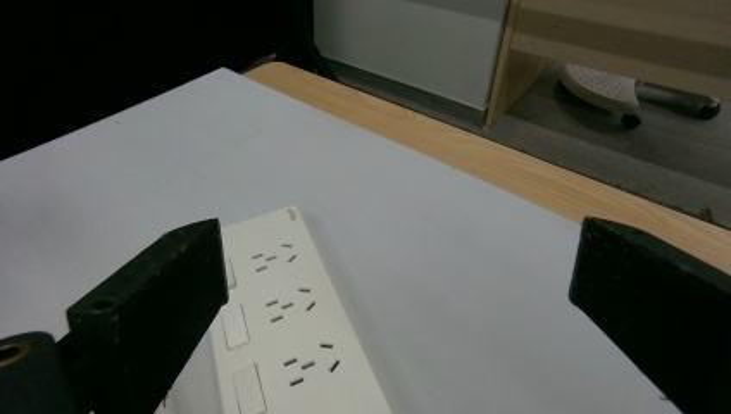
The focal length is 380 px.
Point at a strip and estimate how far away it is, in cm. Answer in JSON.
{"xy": [276, 326], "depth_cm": 24.0}
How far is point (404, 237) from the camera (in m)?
0.323
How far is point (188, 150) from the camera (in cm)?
42.4
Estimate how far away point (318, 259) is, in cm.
27.7
